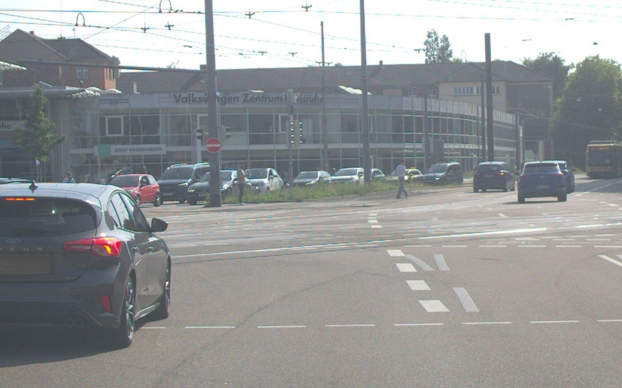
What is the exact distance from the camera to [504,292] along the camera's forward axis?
1919 cm

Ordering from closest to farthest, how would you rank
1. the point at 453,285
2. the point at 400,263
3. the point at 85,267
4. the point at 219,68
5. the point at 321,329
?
1. the point at 85,267
2. the point at 321,329
3. the point at 453,285
4. the point at 400,263
5. the point at 219,68

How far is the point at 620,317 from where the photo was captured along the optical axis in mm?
16034

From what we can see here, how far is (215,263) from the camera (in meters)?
23.9

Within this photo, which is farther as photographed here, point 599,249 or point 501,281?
point 599,249

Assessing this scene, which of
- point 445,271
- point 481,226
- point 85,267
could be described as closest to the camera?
point 85,267

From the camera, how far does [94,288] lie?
478 inches

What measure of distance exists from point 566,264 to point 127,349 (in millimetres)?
12357

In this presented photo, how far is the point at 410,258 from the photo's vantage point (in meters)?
24.7

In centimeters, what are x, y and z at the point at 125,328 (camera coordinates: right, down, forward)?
(-151, 109, 1230)

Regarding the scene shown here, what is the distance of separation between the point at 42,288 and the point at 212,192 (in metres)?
53.2

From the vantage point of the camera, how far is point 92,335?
1262 centimetres

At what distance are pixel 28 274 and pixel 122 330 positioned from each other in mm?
914

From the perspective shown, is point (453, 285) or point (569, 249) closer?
point (453, 285)

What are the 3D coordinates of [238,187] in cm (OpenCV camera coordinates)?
(-315, -29, 6561)

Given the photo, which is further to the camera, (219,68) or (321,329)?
(219,68)

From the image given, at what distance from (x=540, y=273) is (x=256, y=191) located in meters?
43.2

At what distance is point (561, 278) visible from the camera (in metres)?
21.2

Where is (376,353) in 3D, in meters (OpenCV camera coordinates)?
(0.56, 1.36, 12.86)

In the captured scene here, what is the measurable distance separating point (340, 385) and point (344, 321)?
189 inches

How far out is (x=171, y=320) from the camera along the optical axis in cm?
1535

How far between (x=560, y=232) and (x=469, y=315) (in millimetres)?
15638

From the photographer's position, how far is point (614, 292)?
18.9 meters
